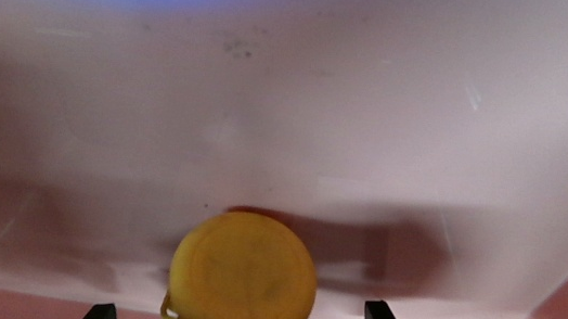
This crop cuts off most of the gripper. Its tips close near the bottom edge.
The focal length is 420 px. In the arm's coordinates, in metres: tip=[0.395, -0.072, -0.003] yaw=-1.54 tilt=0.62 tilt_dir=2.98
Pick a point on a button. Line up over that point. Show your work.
Button: at (242, 301)
Where the gripper would land: (241, 308)
Offset right in the picture ≈ 0.008 m
Offset up in the picture ≈ 0.055 m
Picture right, in the arm's axes = (cos(yaw), sin(yaw)) = (cos(-1.54), sin(-1.54)) = (0.031, -1.000)
Picture up, in the arm's axes = (-sin(yaw), cos(yaw)) = (1.000, 0.031)
Move = offset right × picture right + offset up × picture up = 0.008 × (0.031, -1.000) + 0.055 × (1.000, 0.031) = (0.055, -0.006) m
Goal = tip + move = (0.395, -0.072) + (0.055, -0.006) = (0.450, -0.078) m
Distance to move = √(0.055² + (-0.006)²) = 0.055 m
Lined up to begin with (within 0.02 m)? 0.055 ≥ 0.02, so no
